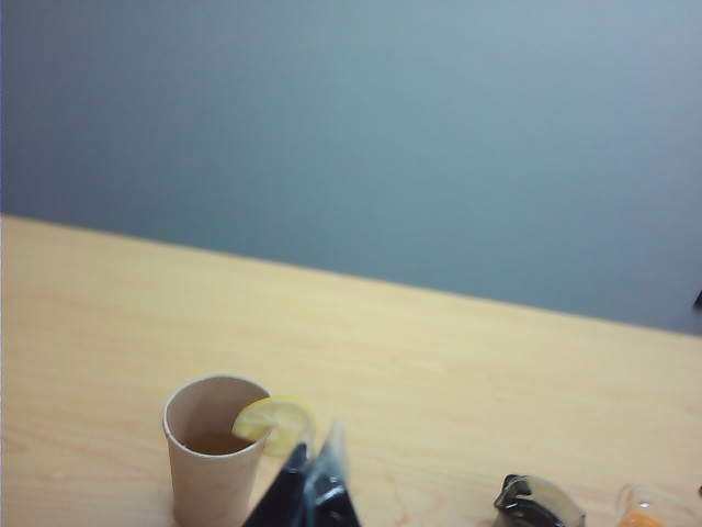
Question: what depth is the paper cup at (214, 459) at
[cm]
Answer: The distance from the camera to the paper cup at (214, 459) is 30.6cm.

Question: Of the two, pixel (450, 413) and pixel (380, 160), which is closest to the camera?
Answer: Checking pixel (450, 413) against pixel (380, 160), the one with less depth is pixel (450, 413).

Question: Which one is farther, camera-wise: pixel (140, 119) or pixel (574, 358)?
Answer: Given pixel (140, 119) and pixel (574, 358), the farther one from the lens is pixel (140, 119).

Question: Need depth of pixel (472, 320) from the camera. [cm]
Answer: Pixel (472, 320) sits 70.7cm from the camera.

Question: What distance separates pixel (599, 293) from the camera? [cm]
Answer: From the look of it, pixel (599, 293) is 100.6cm from the camera.

Question: how far away is pixel (140, 119) from the paper cup at (214, 459)
[cm]
Answer: The direct distance between the paper cup at (214, 459) and pixel (140, 119) works out to 90.3cm.

